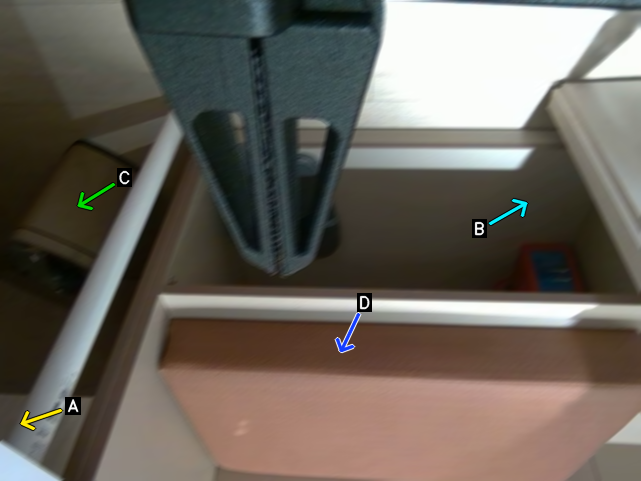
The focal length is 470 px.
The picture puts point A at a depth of forty-six centimetres.
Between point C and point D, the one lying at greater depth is point C.
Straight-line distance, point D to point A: thirty-eight centimetres.
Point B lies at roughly ninety-six centimetres from the camera.
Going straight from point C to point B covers ninety centimetres.
